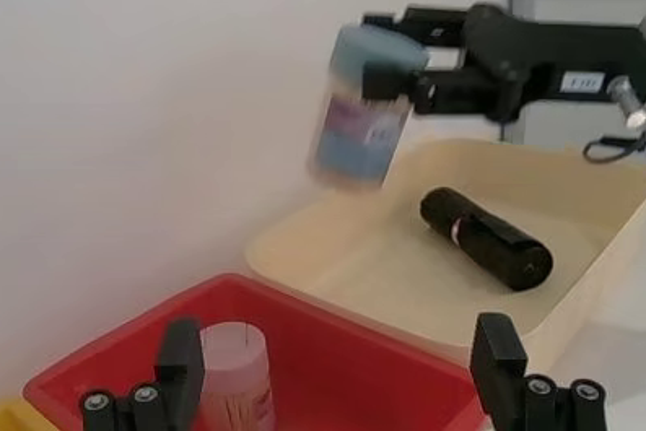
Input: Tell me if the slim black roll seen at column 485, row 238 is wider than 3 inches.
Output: no
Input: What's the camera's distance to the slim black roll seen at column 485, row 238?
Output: 24.1 inches
